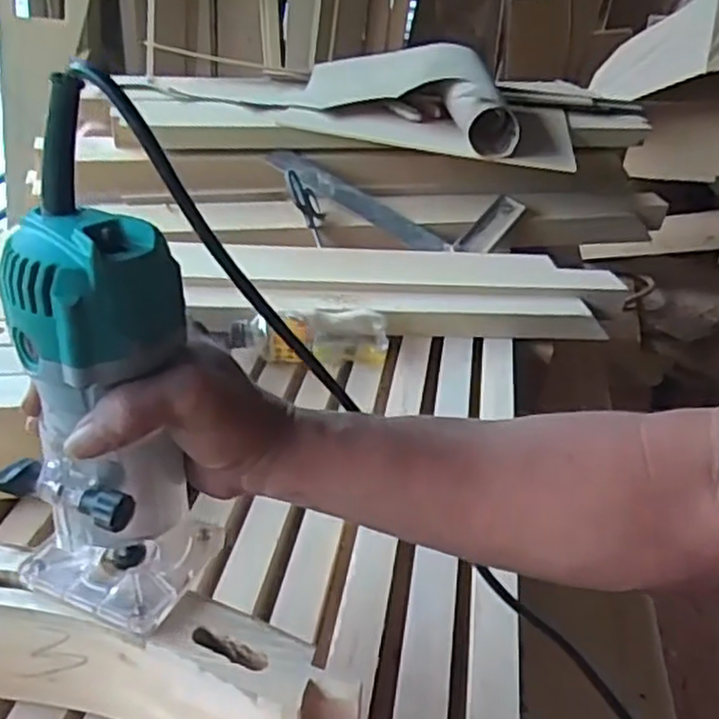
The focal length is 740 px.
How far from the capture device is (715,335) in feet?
5.47

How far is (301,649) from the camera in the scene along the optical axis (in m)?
0.40

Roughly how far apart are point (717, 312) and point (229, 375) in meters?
1.59

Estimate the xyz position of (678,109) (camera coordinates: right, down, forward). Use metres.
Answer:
(0.607, -0.477, 1.410)

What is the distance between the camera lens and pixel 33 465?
0.39 meters

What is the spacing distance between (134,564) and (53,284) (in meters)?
0.20

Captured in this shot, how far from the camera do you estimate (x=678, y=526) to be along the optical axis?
0.37m

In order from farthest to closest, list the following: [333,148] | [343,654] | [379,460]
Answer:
1. [333,148]
2. [343,654]
3. [379,460]

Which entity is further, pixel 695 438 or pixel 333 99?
pixel 333 99

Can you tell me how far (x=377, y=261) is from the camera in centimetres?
90.9

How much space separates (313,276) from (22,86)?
1249mm

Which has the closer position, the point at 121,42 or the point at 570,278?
the point at 570,278

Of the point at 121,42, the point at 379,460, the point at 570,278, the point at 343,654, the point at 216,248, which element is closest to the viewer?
the point at 216,248

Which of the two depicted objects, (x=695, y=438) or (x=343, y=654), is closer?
(x=695, y=438)

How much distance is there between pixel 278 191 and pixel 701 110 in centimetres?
90.7

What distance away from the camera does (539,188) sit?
46.11 inches

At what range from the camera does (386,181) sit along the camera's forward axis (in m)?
1.13

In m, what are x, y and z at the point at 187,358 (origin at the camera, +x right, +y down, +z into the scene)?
(-0.086, -0.001, 0.370)

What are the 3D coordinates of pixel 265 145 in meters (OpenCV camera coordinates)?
(-0.137, -0.311, 1.069)

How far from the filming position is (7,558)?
441 millimetres

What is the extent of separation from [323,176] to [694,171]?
987 millimetres

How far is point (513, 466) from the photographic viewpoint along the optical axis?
0.38 m

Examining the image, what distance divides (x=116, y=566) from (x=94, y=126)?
885 millimetres
